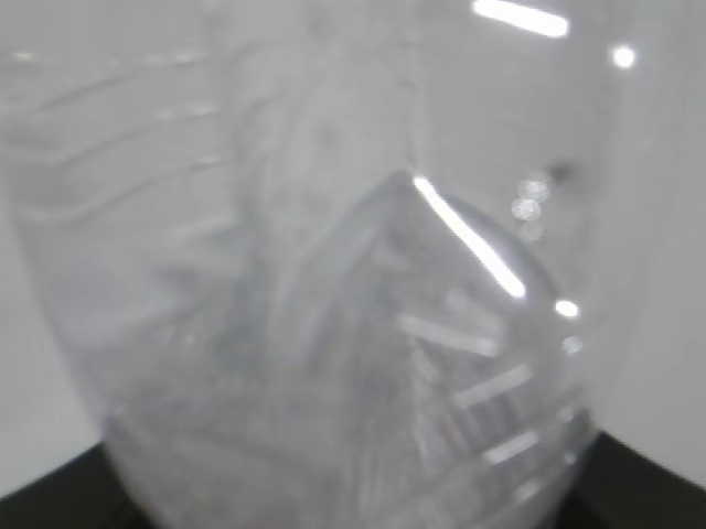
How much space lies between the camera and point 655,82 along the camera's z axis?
318mm

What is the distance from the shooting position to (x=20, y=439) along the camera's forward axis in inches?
7.15

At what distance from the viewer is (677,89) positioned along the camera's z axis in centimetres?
31.8

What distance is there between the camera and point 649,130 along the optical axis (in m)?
0.311

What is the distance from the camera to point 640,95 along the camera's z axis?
31.7 cm

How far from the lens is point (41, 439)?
181 mm
